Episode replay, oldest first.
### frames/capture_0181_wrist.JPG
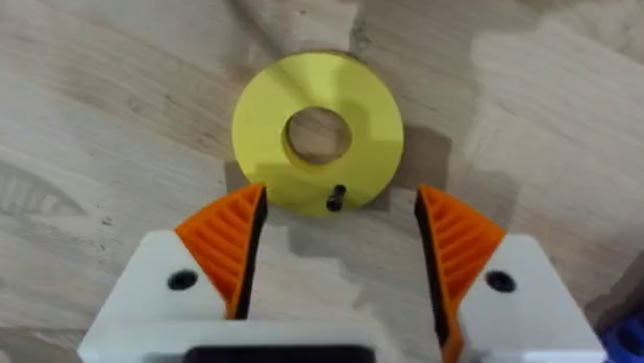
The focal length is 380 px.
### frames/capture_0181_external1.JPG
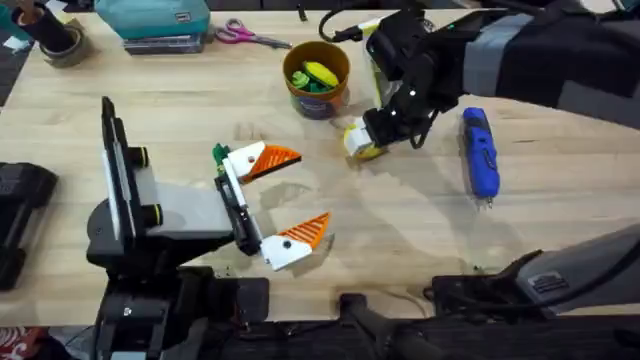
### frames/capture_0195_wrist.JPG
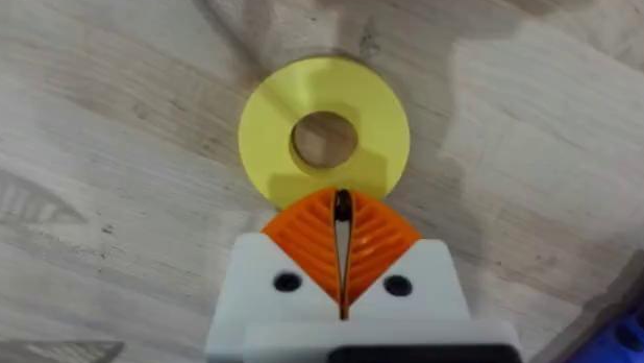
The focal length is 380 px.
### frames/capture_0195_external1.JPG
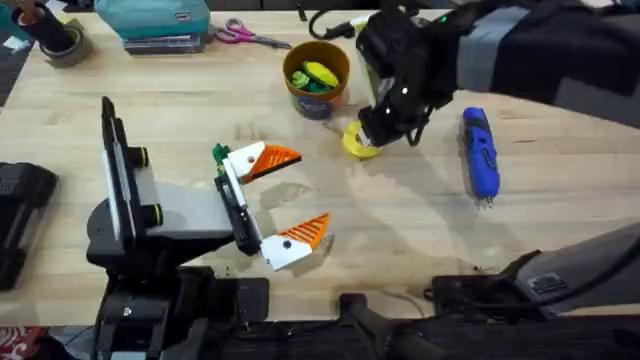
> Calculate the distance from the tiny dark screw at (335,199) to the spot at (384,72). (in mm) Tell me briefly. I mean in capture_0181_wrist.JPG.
About 70 mm apart.
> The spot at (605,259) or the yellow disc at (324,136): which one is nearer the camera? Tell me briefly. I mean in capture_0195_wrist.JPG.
The closer one is the yellow disc at (324,136).
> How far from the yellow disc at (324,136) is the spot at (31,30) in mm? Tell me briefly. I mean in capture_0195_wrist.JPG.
Estimated: 154 mm.
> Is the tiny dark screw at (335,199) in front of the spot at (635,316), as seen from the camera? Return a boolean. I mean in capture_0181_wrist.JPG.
true
